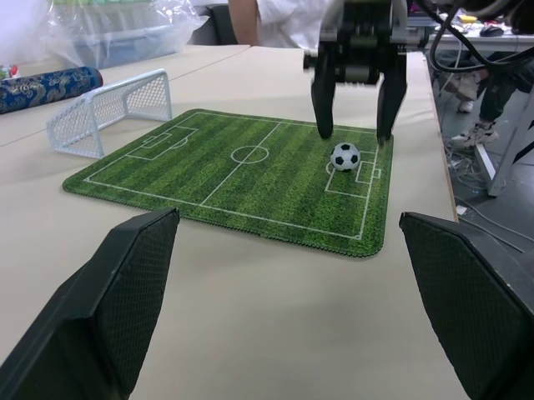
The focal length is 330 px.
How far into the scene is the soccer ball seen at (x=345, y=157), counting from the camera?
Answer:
0.255 m.
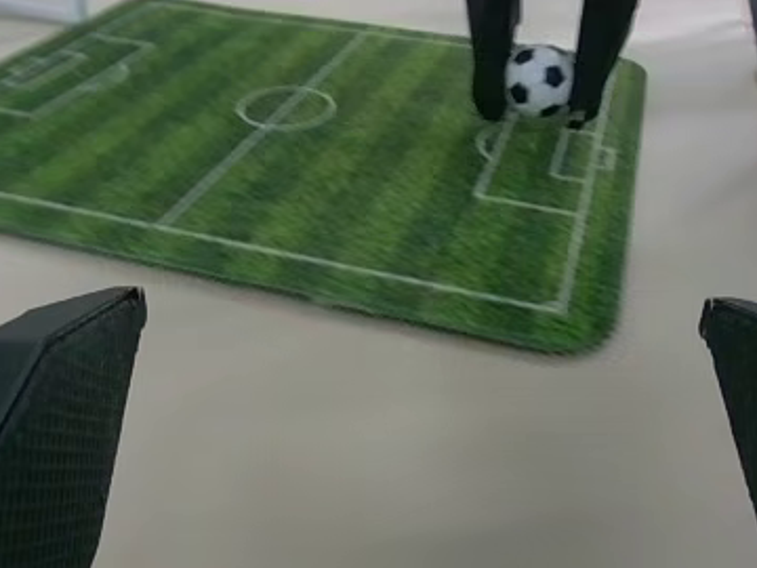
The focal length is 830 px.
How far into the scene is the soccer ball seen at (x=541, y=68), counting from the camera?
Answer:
0.269 m.
